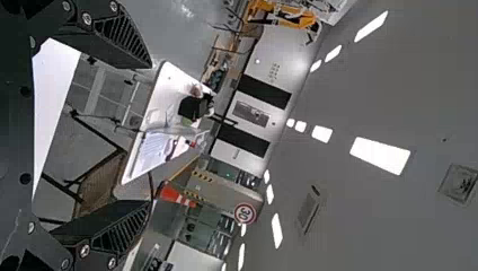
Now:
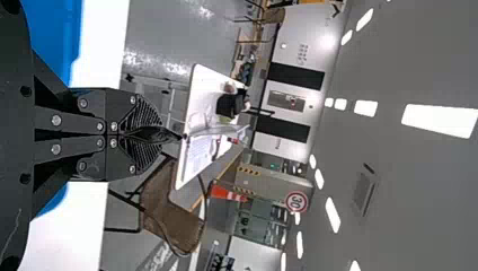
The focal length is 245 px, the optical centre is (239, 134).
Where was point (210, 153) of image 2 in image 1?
[164, 152]
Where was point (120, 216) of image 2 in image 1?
[52, 205]
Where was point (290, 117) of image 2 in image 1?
[252, 131]
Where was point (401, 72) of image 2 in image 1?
[356, 107]
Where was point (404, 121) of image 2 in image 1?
[352, 152]
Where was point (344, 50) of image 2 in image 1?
[311, 77]
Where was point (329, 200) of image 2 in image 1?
[276, 216]
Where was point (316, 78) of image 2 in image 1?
[282, 97]
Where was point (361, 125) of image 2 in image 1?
[315, 149]
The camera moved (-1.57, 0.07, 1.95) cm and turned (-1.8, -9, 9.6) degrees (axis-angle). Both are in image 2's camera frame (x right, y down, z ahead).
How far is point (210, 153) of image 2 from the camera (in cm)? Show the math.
Same point in image 1: (164, 152)
Lens distortion: small
With the camera's turn undone = (164, 152) rotated by (1.8, 9, -9.6) degrees = (208, 152)
Parallax in x = 208 - 210 = -2 px, too small to triangulate
Depth ≈ 158.5 cm
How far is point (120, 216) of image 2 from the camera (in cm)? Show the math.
Same point in image 1: (52, 205)
Lens distortion: small
With the camera's turn undone = (52, 205) rotated by (1.8, 9, -9.6) degrees = (120, 215)
Parallax in y = 215 - 216 = -1 px, too small to triangulate
Depth ≈ 208.5 cm
